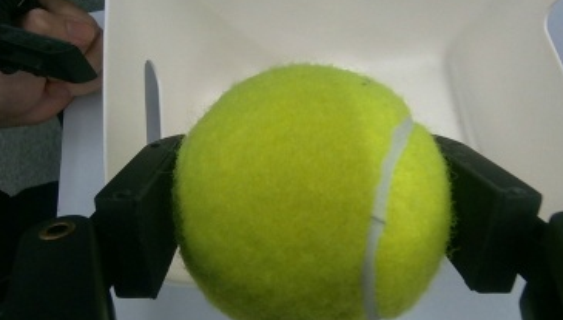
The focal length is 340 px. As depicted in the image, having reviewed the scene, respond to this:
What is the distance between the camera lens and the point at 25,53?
16.4 cm

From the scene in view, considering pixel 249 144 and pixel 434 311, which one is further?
pixel 434 311

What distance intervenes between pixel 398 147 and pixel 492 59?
0.811 ft

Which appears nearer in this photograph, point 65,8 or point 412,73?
point 65,8

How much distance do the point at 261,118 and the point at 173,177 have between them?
0.097 feet

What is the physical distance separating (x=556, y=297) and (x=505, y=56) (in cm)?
24.1

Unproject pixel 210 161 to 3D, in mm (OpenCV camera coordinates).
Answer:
(-15, 0, 70)

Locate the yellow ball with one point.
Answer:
[309,203]

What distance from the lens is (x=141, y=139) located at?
0.558ft

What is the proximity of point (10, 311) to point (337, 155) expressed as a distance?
0.059 metres

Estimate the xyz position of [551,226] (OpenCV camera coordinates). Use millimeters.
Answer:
(54, 13, 67)

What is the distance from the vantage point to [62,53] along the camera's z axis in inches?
6.26

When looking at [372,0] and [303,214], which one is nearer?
[303,214]

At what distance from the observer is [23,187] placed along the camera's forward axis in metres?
0.994

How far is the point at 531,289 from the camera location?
69mm

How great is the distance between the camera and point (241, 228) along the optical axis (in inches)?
2.58

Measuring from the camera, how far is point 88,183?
0.962 feet

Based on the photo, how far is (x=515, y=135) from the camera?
0.803ft
